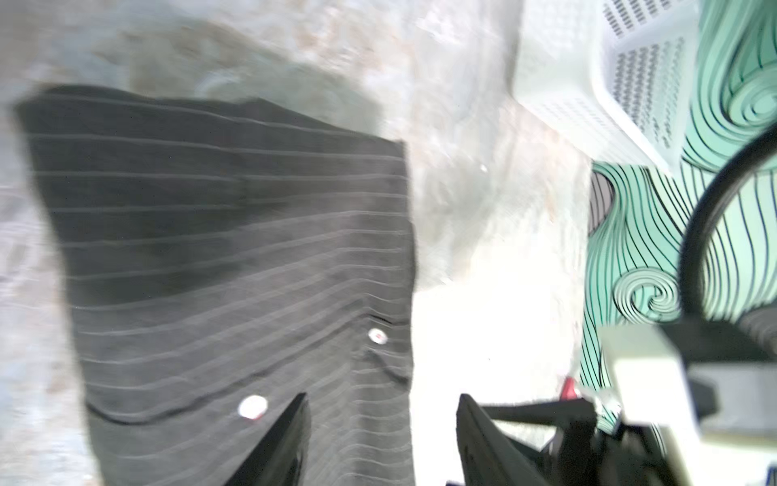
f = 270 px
The striped cloth located at column 230, row 221 within 0.2 meters of the fingers' ends? Return a boolean.
True
Across and up/down, how far is the pale button located at column 252, row 409 from where the TCP is pointing?
0.073 meters left, then 0.058 meters down.
The pale button located at column 252, row 409 is how far from the camera?
0.154 meters.
